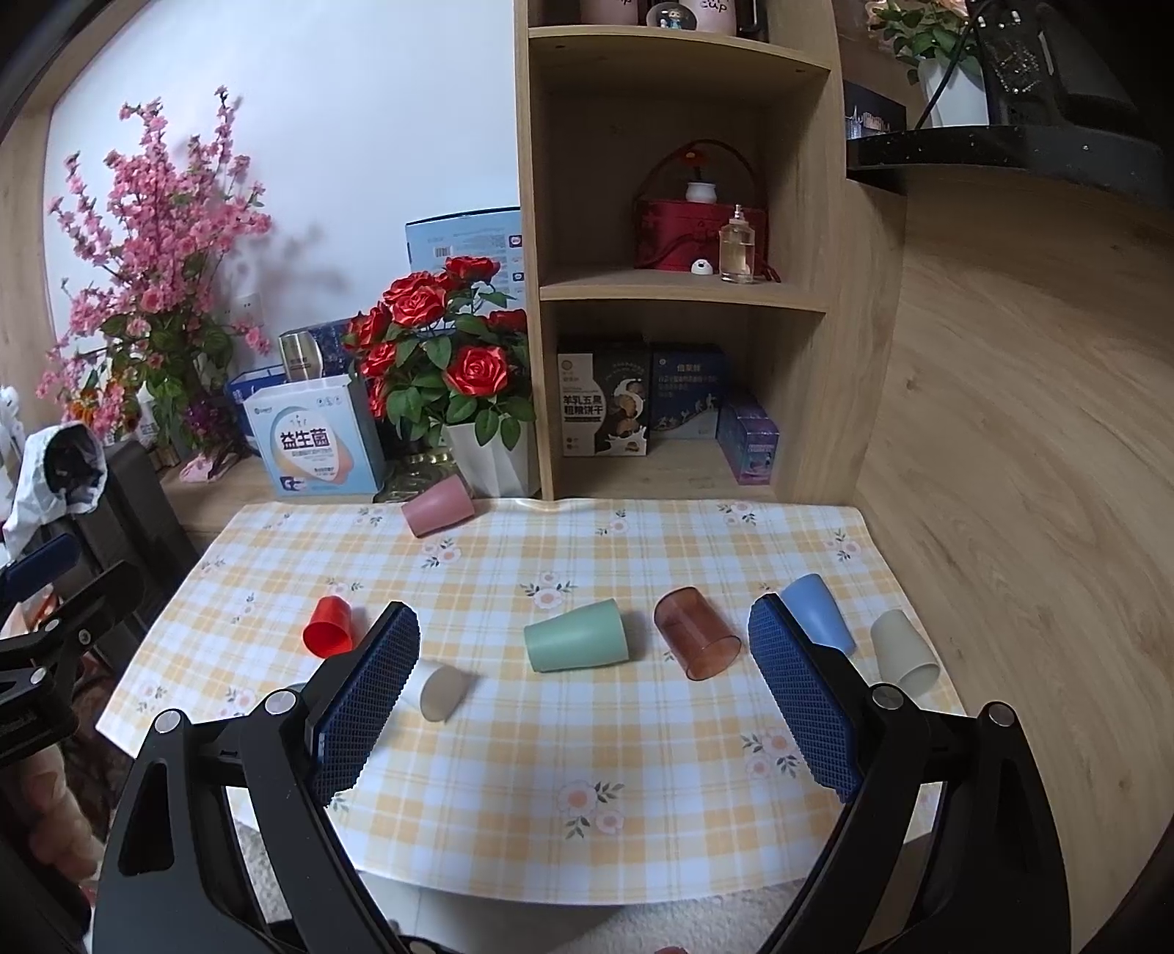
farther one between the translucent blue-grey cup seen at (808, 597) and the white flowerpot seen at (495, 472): The white flowerpot.
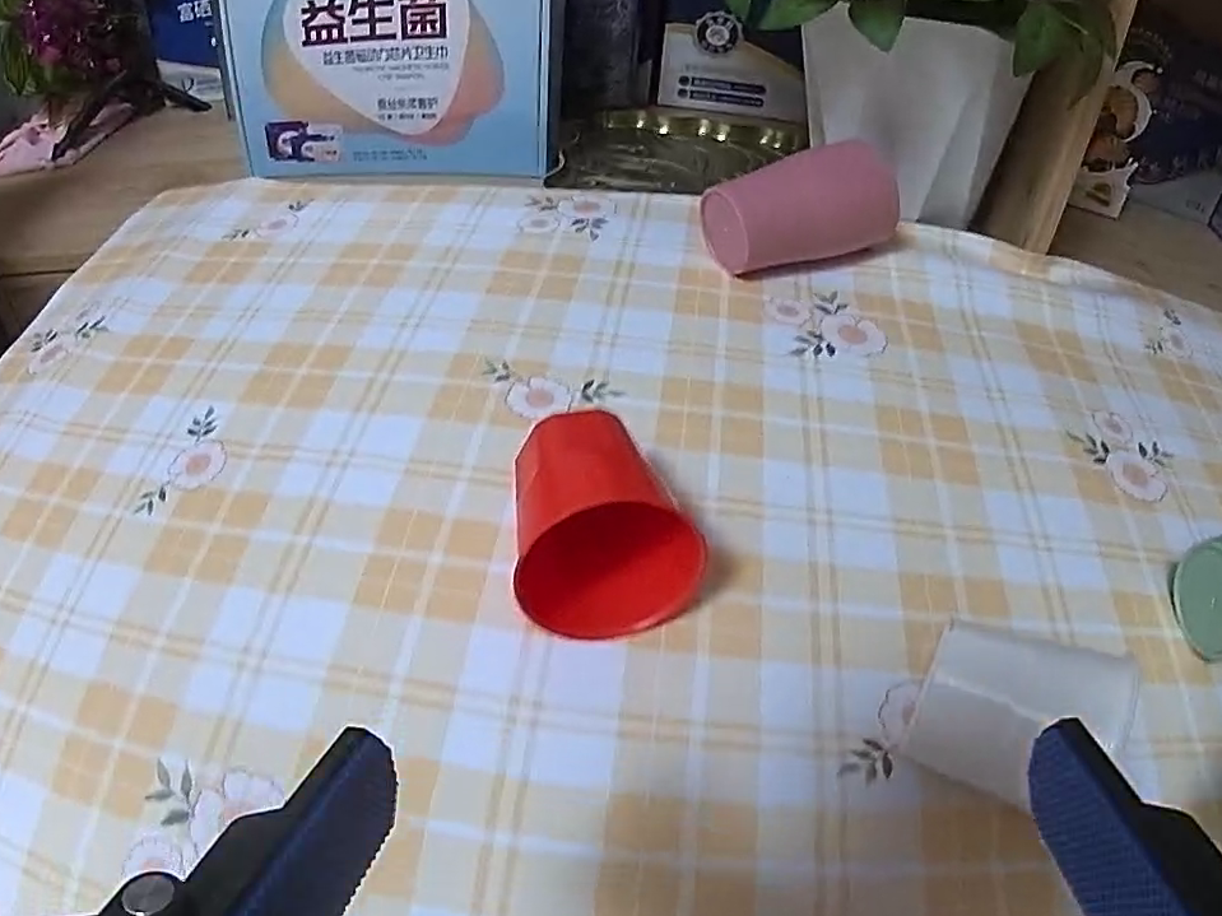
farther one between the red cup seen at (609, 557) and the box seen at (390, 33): The box.
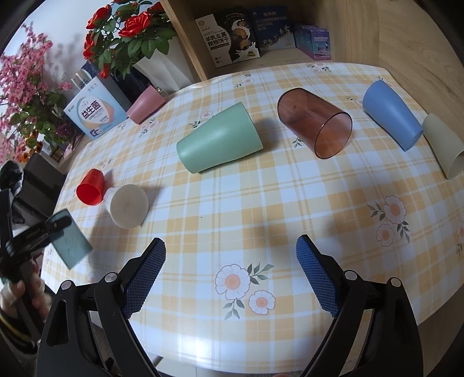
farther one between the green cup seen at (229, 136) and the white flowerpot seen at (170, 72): The white flowerpot.
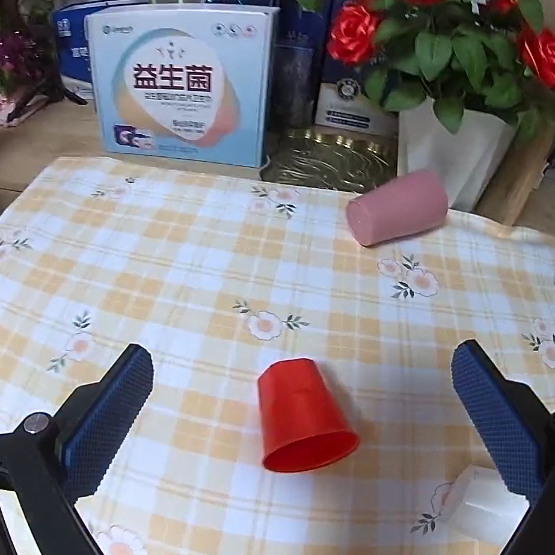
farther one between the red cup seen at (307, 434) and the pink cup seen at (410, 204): The pink cup.
